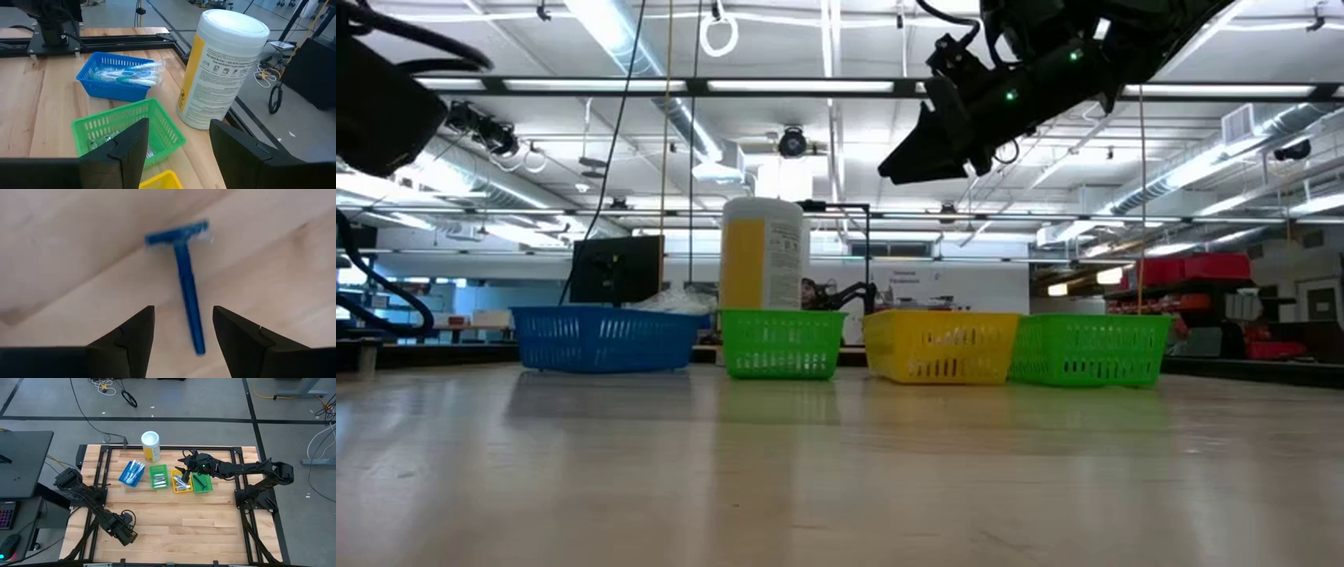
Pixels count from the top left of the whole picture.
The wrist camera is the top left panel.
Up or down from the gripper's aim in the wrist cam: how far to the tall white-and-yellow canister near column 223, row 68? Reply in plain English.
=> You need 0.3 cm up.
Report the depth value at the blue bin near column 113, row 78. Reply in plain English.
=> It's 37.0 cm away.
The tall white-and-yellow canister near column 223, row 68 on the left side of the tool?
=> no
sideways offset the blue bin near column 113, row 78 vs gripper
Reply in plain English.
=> Just about 12.6 cm left.
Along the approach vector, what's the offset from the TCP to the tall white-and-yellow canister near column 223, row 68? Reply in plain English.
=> Around 16.0 cm forward.
